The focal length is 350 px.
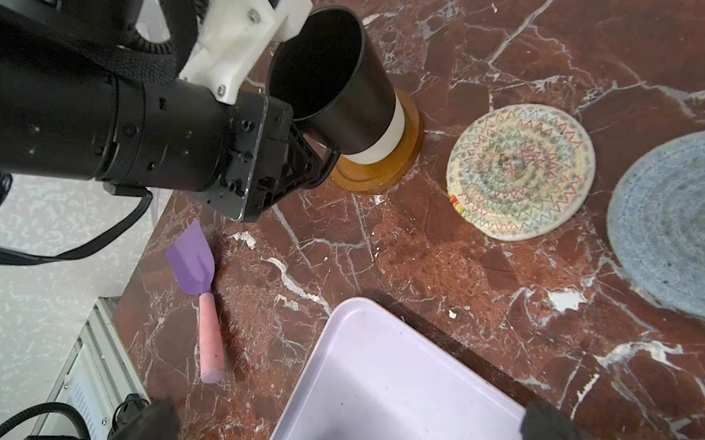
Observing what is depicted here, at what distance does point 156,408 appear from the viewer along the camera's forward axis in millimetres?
86

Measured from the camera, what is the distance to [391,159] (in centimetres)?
33.2

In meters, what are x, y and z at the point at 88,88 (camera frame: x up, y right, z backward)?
(0.049, -0.106, -0.137)

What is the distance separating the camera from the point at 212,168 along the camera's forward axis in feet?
0.620

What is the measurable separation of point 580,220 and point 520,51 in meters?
0.152

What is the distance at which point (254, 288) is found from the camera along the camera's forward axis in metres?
0.405

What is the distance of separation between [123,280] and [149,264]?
12.5cm

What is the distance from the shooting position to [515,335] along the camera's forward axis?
9.92 inches

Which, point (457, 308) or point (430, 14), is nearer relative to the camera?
point (457, 308)

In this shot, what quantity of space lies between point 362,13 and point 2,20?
15.37 inches

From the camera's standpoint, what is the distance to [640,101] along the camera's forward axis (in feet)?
0.822

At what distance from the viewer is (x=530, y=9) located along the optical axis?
315 mm

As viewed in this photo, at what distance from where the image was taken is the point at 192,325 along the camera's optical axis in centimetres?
44.7

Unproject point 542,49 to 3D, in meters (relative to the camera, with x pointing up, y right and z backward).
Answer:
(0.135, 0.160, -0.298)

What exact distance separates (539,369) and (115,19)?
29.0 centimetres

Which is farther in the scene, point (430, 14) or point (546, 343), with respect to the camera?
point (430, 14)
